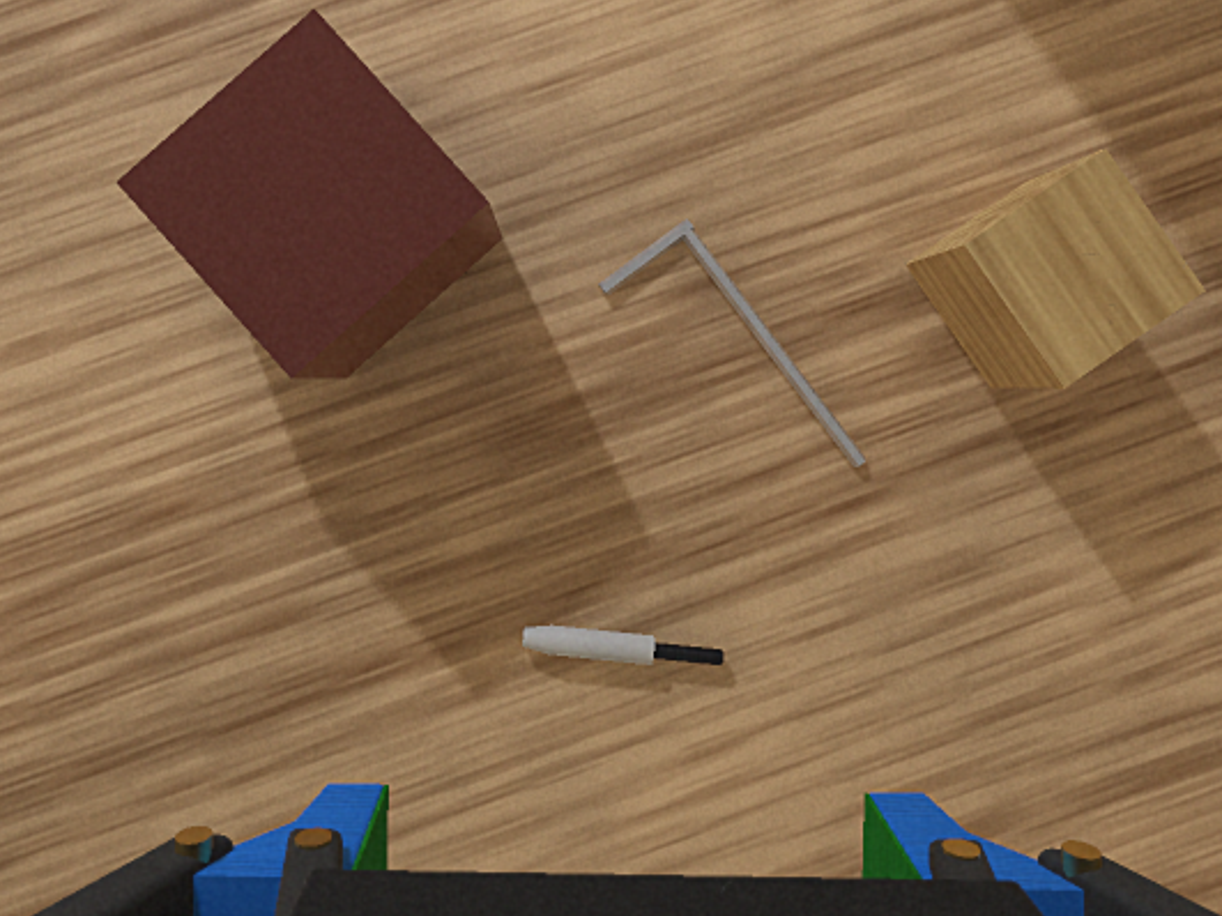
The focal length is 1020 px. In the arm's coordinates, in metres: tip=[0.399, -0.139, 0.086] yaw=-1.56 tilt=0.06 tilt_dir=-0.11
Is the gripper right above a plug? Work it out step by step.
Plug: at (613, 645)
Spot straight below the gripper: (596, 658)
Gap right in the picture ≈ 0.004 m
Gap up in the picture ≈ 0.003 m
Picture right, in the arm's axes = (cos(yaw), sin(yaw)) = (cos(-1.56), sin(-1.56)) = (0.011, -1.000)
Picture up, in the arm's axes = (-sin(yaw), cos(yaw)) = (1.000, 0.011)
Move = gap right * picture right + gap up * picture up = 0.004 * (0.011, -1.000) + 0.003 * (1.000, 0.011) = (0.003, -0.004) m
Goal = tip + move = (0.399, -0.139) + (0.003, -0.004) = (0.402, -0.143) m
Distance to move = sqrt(0.003^2 + (-0.004)^2) = 0.005 m
Lined up (within 0.02 m)? 0.005 < 0.02, so yes
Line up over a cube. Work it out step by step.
Cube: at (314, 205)
Spot straight below the gripper: (596, 658)
Gap right in the picture ≈ -0.063 m
Gap up in the picture ≈ 0.105 m
Picture right, in the arm's axes = (cos(yaw), sin(yaw)) = (cos(-1.56), sin(-1.56)) = (0.011, -1.000)
Picture up, in the arm's axes = (-sin(yaw), cos(yaw)) = (1.000, 0.011)
Move = gap right * picture right + gap up * picture up = -0.063 * (0.011, -1.000) + 0.105 * (1.000, 0.011) = (0.104, 0.064) m
Goal = tip + move = (0.399, -0.139) + (0.104, 0.064) = (0.503, -0.075) m
Distance to move = sqrt(0.104^2 + 0.064^2) = 0.122 m
Already lined up (within 0.02 m)? 0.122 >= 0.02, so no
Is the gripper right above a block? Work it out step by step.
Block: at (1055, 277)
Spot straight below the gripper: (596, 658)
Gap right in the picture ≈ 0.099 m
Gap up in the picture ≈ 0.095 m
Picture right, in the arm's axes = (cos(yaw), sin(yaw)) = (cos(-1.56), sin(-1.56)) = (0.011, -1.000)
Picture up, in the arm's axes = (-sin(yaw), cos(yaw)) = (1.000, 0.011)
Move = gap right * picture right + gap up * picture up = 0.099 * (0.011, -1.000) + 0.095 * (1.000, 0.011) = (0.096, -0.098) m
Goal = tip + move = (0.399, -0.139) + (0.096, -0.098) = (0.495, -0.237) m
Distance to move = sqrt(0.096^2 + (-0.098)^2) = 0.137 m
Lined up (within 0.02 m)? 0.137 >= 0.02, so no
